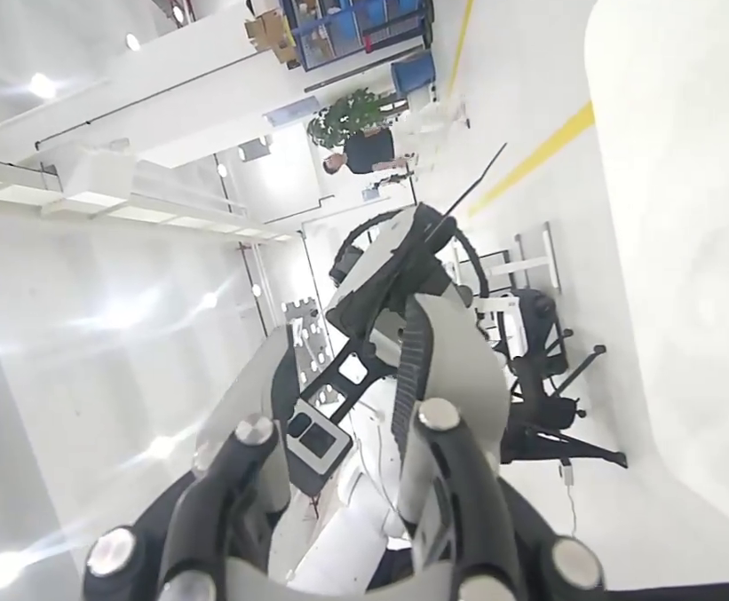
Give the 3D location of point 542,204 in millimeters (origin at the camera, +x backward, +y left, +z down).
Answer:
(-2802, -1189, -634)

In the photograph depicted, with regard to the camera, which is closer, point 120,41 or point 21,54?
point 21,54

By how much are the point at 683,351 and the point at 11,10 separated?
878.9cm

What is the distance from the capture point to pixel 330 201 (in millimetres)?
9093

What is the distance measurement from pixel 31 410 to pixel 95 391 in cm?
89.2

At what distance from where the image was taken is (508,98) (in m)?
3.04

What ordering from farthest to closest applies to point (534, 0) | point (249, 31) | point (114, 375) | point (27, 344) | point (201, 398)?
point (201, 398) > point (114, 375) > point (27, 344) > point (249, 31) > point (534, 0)

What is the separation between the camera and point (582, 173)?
7.049 ft

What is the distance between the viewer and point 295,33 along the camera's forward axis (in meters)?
4.88

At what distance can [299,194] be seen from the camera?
363.73 inches

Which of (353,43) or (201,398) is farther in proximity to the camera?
(201,398)

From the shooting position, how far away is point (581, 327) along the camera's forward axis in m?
2.56

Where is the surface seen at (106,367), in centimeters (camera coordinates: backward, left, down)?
(-639.0, 441.0, 117.2)

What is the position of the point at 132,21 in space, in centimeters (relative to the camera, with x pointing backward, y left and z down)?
(-757.2, 440.7, -521.6)

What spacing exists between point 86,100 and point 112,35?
1.84 meters

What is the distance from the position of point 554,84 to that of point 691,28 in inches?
88.09

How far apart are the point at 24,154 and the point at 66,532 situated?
5783mm

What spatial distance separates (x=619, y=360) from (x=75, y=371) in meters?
7.14

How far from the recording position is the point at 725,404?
1.344 feet

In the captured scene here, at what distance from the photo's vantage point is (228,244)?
9.45 metres

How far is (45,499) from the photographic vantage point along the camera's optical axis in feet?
17.06

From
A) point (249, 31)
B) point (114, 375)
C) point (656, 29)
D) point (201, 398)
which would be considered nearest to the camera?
point (656, 29)

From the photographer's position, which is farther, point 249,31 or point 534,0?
point 249,31
